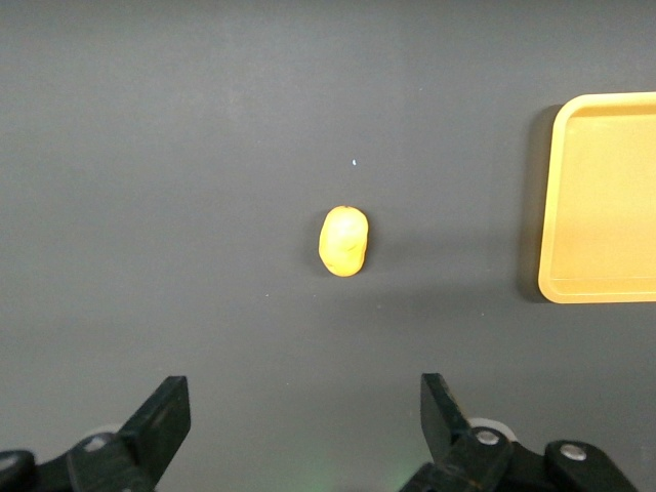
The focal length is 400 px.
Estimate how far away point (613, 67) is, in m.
0.48
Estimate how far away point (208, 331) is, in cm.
58.6
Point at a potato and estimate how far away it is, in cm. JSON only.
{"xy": [342, 238], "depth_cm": 48.2}
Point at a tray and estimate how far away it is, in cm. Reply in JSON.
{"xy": [598, 258], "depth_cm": 53.7}
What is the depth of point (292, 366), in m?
0.60
